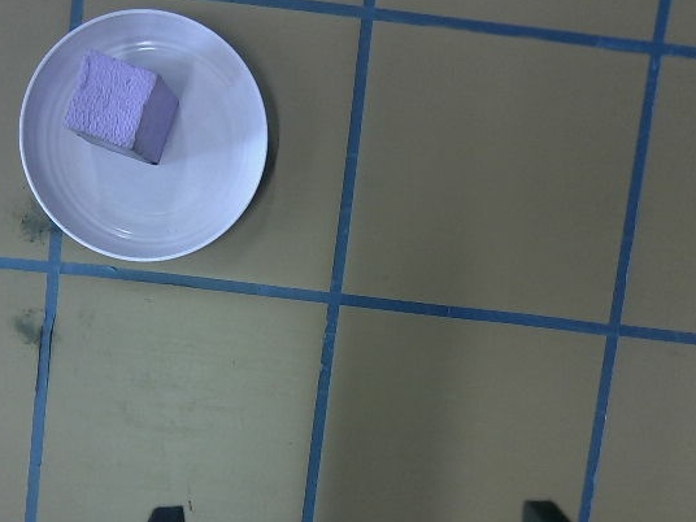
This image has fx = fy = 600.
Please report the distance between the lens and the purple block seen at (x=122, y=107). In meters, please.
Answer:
Roughly 0.435 m from the viewpoint.
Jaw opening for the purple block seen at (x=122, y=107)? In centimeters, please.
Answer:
Around 7.5 cm, I'd say.
